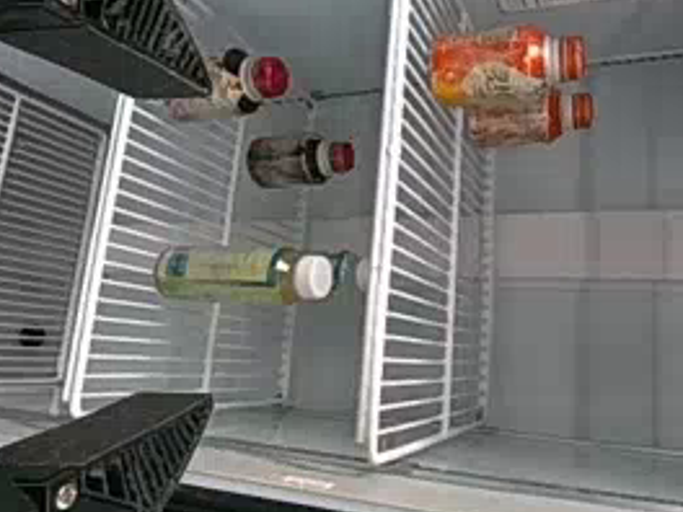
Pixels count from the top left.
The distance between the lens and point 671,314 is 612 millimeters.
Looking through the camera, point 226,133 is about 722 millimeters away.
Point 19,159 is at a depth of 975 millimeters.
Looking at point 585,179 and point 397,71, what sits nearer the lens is point 397,71.
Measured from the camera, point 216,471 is 383 millimeters away.
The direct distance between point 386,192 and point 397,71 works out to 98 millimeters.
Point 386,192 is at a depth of 411 millimeters.
